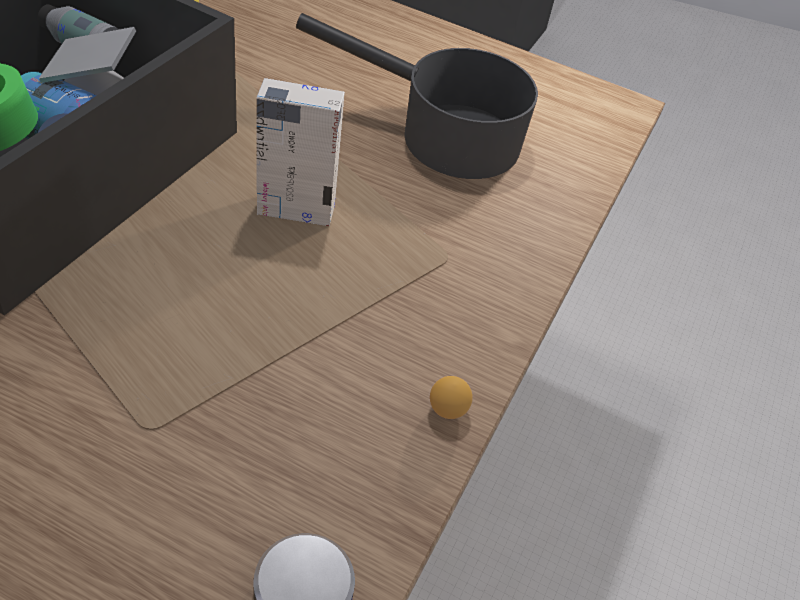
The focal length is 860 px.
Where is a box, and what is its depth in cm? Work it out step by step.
Pixel: (298, 150)
Opposite edges: (257, 148), (338, 155)
Span in pixels = √((338 - 257)² + (155 - 148)²) = 81 px
True span ≈ 9.4 cm
Depth = focal length · true span / span in pixels = 860 · 9.4 / 81 = 99.8 cm
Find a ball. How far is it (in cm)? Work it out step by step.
Pixel: (451, 397)
Opposite edges: (430, 397), (472, 397)
Span in pixels = 472 - 430 = 42 px
True span ≈ 4.2 cm
Depth = focal length · true span / span in pixels = 860 · 4.2 / 42 = 86.0 cm
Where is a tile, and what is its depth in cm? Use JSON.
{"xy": [88, 55], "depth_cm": 100.9}
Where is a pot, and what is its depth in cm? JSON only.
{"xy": [456, 93], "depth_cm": 124.1}
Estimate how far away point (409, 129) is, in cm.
116.1
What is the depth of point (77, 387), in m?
0.858
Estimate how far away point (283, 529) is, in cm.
78.3
